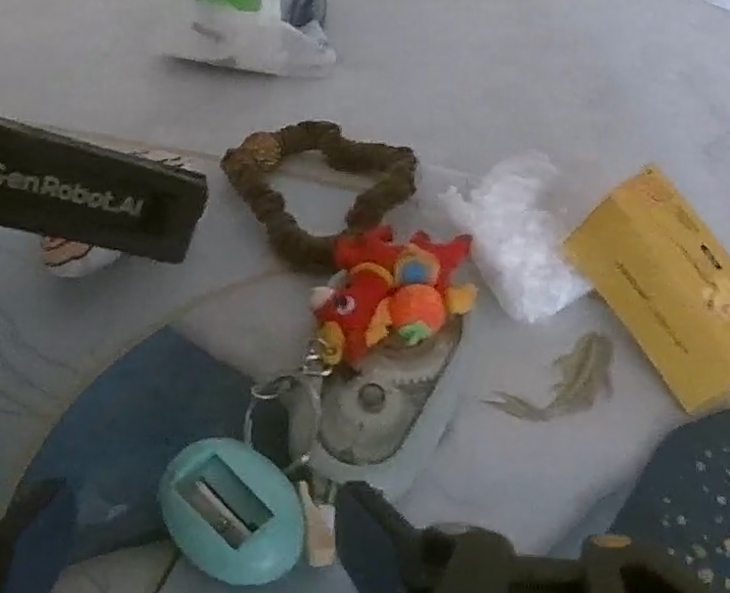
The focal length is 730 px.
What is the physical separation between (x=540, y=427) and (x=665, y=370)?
1.87 inches

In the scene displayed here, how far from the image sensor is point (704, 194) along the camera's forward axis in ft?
0.984

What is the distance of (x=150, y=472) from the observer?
189 millimetres

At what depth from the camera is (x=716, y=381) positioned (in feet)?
0.677

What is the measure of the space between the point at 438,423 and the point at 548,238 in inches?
3.04

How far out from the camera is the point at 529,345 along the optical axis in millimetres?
234

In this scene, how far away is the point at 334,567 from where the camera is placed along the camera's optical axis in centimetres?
17.8

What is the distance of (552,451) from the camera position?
0.208m

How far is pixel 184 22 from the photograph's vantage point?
29.7 centimetres

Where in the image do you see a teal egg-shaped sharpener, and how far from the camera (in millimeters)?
(231, 520), 163 millimeters

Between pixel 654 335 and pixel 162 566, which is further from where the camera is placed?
pixel 654 335

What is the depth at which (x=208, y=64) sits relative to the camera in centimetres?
32.5

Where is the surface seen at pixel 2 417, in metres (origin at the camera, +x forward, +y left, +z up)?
(0.195, 0.106, -0.036)

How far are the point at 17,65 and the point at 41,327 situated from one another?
175mm

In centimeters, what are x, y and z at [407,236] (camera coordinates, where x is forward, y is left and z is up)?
(25.9, -1.5, 2.1)

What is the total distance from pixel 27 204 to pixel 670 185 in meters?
0.192

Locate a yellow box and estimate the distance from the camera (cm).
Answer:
(670,285), 20.7 cm

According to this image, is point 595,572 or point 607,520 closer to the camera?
point 595,572
